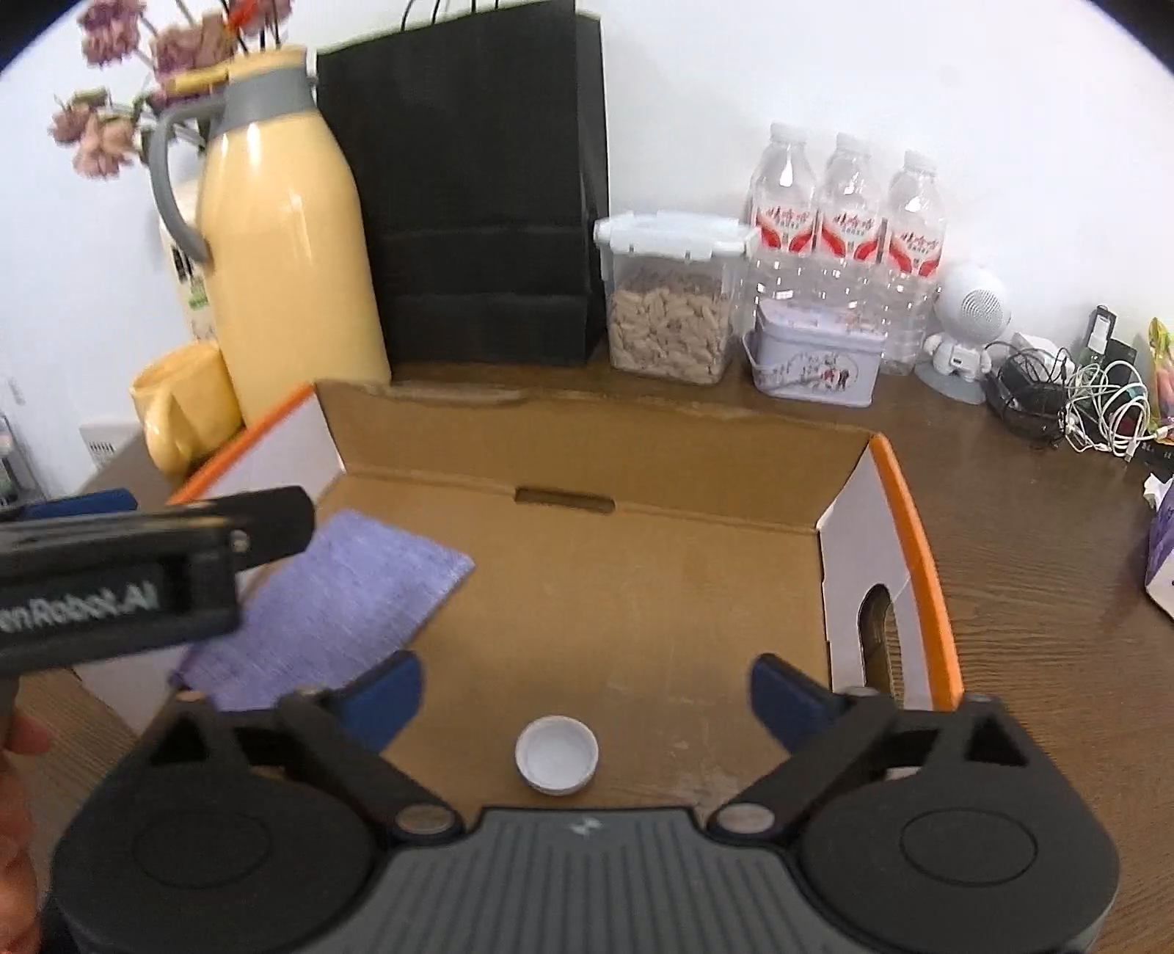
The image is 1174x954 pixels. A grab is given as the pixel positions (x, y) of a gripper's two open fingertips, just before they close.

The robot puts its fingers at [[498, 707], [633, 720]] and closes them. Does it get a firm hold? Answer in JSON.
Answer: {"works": false, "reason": "slips"}

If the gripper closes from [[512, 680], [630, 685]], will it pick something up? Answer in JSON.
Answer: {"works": false, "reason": "misses"}

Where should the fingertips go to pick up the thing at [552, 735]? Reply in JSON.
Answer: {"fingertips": [[492, 768], [623, 750]]}

